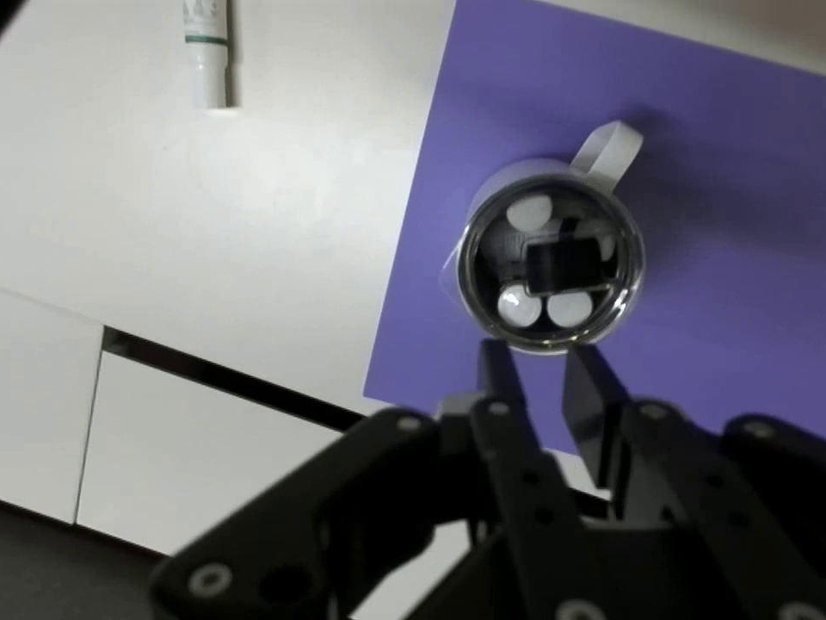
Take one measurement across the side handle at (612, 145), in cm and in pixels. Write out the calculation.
True span ≈ 2.8 cm
Endpoints: (592, 176), (626, 125)
Span in the image = sqrt((626 - 592)^2 + (176 - 125)^2) = 61 px
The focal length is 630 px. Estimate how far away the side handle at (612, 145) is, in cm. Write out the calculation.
Depth = focal length * true span / span in the image = 630 * 2.8 / 61 = 28.9 cm
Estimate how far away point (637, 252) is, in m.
0.286
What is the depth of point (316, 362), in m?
0.426
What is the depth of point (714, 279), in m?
0.378
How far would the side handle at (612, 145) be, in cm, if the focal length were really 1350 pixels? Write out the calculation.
Depth = focal length * true span / span in the image = 1350 * 2.8 / 61 = 62.0 cm
